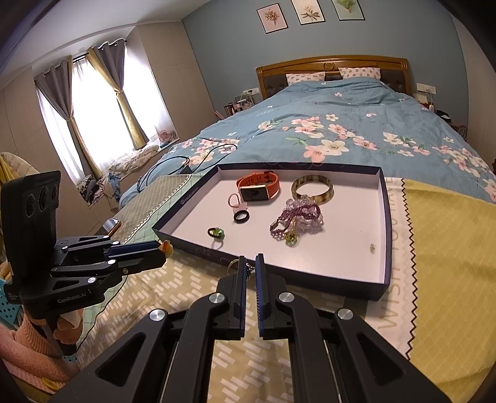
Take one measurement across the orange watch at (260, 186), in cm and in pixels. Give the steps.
Real size ≈ 6.2 cm
Edge pixels: (238, 189), (279, 184)
Size in pixels = √((279 - 238)² + (189 - 184)²) = 41 px
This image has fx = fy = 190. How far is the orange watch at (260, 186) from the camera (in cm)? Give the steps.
Depth = focal length × real size / size in pixels = 190 × 6.2 / 41 = 28.7 cm
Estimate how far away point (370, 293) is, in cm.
12.4
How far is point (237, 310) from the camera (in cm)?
7.5
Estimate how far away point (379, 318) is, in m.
0.116
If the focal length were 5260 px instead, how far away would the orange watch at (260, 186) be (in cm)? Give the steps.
Depth = focal length × real size / size in pixels = 5260 × 6.2 / 41 = 795.4 cm
